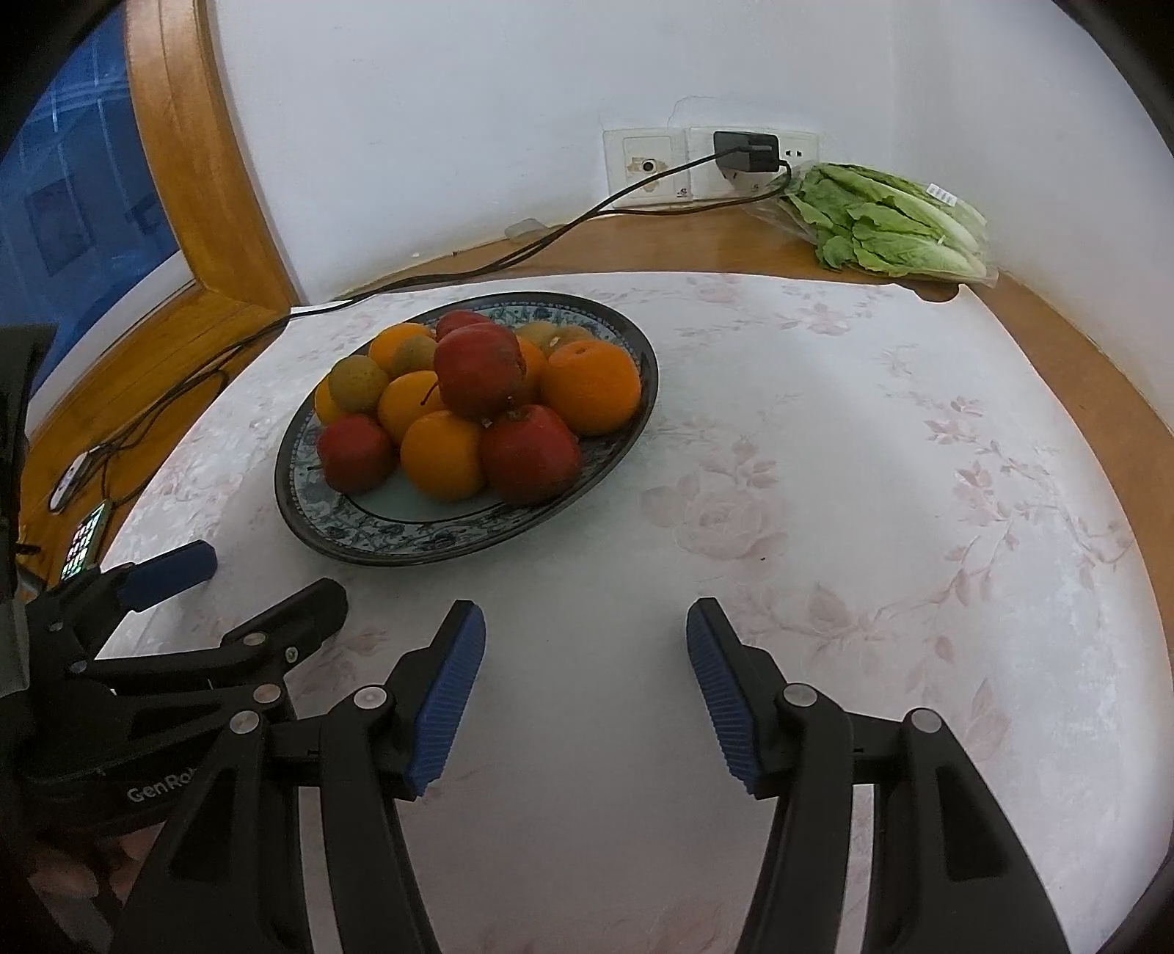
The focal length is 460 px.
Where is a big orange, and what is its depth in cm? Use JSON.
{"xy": [591, 386], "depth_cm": 14.7}
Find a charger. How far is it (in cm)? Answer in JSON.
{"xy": [747, 151], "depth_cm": 30.6}
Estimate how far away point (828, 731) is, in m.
0.06
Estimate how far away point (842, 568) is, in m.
0.13
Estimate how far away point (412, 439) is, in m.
0.15
